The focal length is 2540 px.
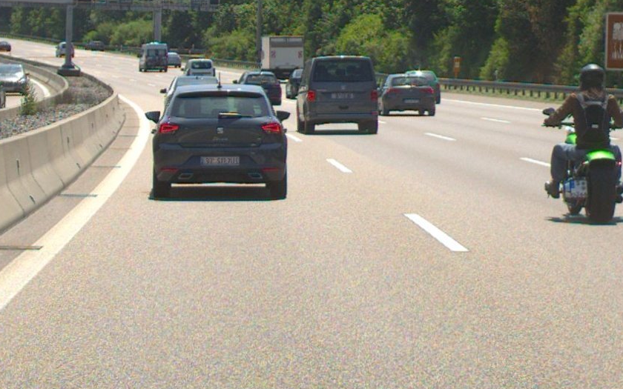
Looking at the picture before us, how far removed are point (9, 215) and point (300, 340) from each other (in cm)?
941

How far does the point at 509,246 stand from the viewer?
2254cm

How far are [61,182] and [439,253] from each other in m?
9.82

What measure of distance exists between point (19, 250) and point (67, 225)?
3533 millimetres

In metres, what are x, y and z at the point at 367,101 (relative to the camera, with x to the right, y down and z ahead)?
(1.38, -2.29, 62.82)

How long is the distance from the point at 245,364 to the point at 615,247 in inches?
377

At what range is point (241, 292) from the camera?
693 inches

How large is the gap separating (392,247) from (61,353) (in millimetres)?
8481

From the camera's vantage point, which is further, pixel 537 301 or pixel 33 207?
pixel 33 207

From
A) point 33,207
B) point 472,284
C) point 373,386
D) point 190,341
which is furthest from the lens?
point 33,207

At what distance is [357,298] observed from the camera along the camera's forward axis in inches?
681

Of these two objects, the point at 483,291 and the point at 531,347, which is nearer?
the point at 531,347

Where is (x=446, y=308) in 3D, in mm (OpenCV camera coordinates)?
(878, 739, 16585)

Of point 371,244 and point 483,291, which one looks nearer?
point 483,291

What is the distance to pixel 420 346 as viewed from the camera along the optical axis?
14299 mm

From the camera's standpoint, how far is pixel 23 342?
1441cm

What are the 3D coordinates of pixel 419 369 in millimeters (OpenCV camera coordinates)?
(556, 900, 13183)

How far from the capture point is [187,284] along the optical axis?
18.3m

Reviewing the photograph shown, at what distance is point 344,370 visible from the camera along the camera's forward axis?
13157mm

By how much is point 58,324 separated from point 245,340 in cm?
151

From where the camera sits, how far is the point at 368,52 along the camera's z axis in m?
62.9

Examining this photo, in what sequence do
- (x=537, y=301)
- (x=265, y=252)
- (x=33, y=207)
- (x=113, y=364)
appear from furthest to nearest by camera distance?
(x=33, y=207), (x=265, y=252), (x=537, y=301), (x=113, y=364)

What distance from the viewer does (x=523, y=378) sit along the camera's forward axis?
12819 mm
